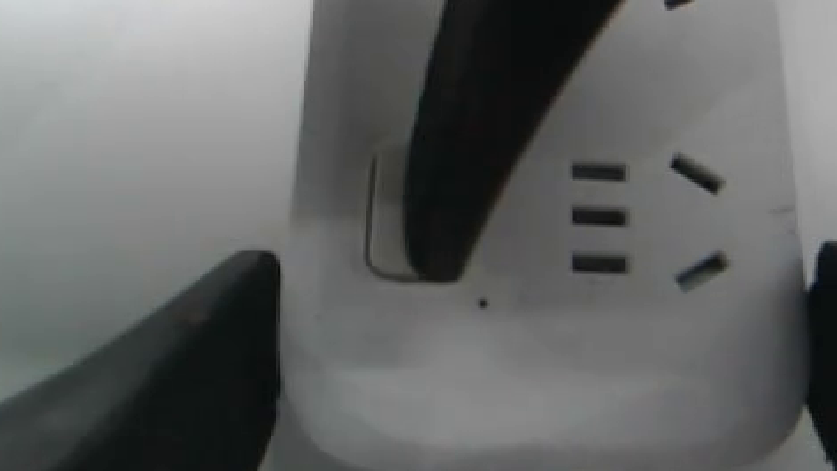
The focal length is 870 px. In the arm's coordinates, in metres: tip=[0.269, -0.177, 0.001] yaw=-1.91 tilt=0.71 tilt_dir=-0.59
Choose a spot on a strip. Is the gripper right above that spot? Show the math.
Strip: at (558, 346)
Where the gripper would land: (548, 344)
Error right in the picture ≈ -0.001 m
Error up in the picture ≈ 0.000 m
Picture right, in the arm's axes = (cos(yaw), sin(yaw)) = (cos(-1.91), sin(-1.91)) = (-0.333, -0.943)
Picture up, in the arm's axes = (-sin(yaw), cos(yaw)) = (0.943, -0.333)
Move = error right × picture right + error up × picture up = -0.001 × (-0.333, -0.943) + 0.000 × (0.943, -0.333) = (0.000, 0.001) m
Target = tip + move = (0.269, -0.177) + (0.000, 0.001) = (0.269, -0.176) m
Distance to move = √(0.000² + 0.001²) = 0.001 m
Lined up (within 0.02 m)? 0.001 < 0.02, so yes
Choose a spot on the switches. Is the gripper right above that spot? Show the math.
Switches: at (384, 223)
Where the gripper would land: (548, 344)
Error right in the picture ≈ -0.023 m
Error up in the picture ≈ 0.014 m
Picture right, in the arm's axes = (cos(yaw), sin(yaw)) = (cos(-1.91), sin(-1.91)) = (-0.333, -0.943)
Picture up, in the arm's axes = (-sin(yaw), cos(yaw)) = (0.943, -0.333)
Move = error right × picture right + error up × picture up = -0.023 × (-0.333, -0.943) + 0.014 × (0.943, -0.333) = (0.021, 0.017) m
Target = tip + move = (0.269, -0.177) + (0.021, 0.017) = (0.290, -0.160) m
Distance to move = √(0.021² + 0.017²) = 0.027 m
Lined up (within 0.02 m)? 0.027 ≥ 0.02, so no
